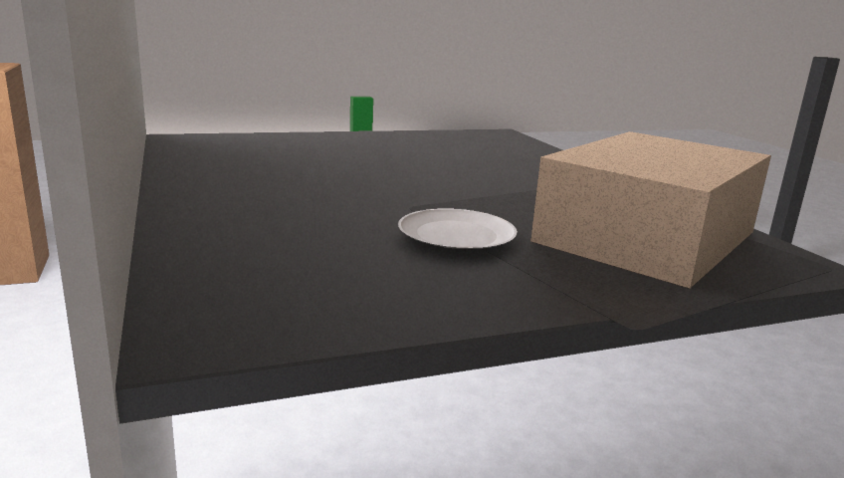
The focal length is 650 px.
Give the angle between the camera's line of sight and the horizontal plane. About 20 deg
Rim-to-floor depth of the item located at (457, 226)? About 0.8cm
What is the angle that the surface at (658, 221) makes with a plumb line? About 0 deg
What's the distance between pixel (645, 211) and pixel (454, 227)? About 21.7cm
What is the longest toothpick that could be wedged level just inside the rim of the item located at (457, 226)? About 12.8cm
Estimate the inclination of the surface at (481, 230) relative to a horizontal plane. About 1 deg
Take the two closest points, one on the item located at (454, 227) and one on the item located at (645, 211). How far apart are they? About 1.7cm
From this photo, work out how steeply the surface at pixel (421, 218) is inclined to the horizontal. About 21 deg
